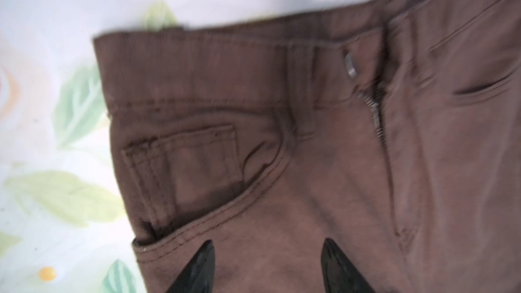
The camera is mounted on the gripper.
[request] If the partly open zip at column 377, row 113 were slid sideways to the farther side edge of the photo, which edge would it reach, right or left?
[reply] left
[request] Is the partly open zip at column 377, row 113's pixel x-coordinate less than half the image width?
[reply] no
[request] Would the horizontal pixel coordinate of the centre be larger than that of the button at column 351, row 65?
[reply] no
